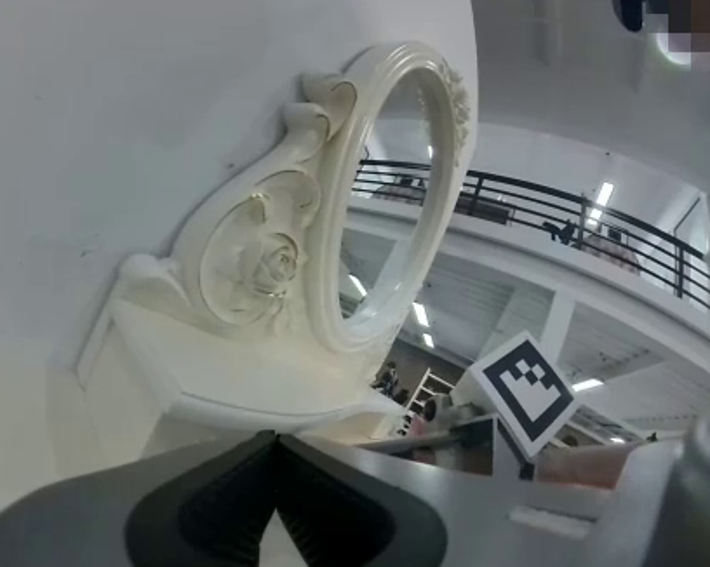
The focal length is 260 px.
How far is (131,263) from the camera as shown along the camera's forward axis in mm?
161

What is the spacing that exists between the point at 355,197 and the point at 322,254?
12.669 feet

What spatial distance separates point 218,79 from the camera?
19.6cm

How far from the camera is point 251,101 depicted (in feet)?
0.767

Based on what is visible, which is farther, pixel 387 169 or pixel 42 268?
pixel 387 169

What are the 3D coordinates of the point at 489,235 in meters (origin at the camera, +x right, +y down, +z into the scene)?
(1.564, -0.555, 3.066)

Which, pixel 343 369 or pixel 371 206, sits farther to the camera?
pixel 371 206

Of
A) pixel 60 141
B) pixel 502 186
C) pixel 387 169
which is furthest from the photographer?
pixel 387 169

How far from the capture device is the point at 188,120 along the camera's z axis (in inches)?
7.31

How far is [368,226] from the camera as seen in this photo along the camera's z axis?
3.833m

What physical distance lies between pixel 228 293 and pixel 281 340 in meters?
0.119

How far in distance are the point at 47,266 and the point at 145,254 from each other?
8.3cm

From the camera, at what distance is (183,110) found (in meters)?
0.178

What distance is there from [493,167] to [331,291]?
5.524m

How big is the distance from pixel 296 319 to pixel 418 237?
1.754 ft

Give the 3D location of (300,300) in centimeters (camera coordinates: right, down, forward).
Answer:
(-7.2, 2.2, 34.7)

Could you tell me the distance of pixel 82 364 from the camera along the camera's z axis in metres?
0.137

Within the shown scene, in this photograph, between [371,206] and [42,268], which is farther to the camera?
[371,206]

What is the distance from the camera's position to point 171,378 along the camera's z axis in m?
0.095

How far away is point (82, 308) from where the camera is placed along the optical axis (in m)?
0.140

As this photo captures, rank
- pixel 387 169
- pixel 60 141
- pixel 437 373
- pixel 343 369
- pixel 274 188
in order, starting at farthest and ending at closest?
pixel 437 373 → pixel 387 169 → pixel 343 369 → pixel 274 188 → pixel 60 141

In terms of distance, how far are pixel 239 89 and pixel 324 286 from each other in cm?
25.5

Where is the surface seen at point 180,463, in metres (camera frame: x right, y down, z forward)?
(-0.050, 0.055, 0.056)
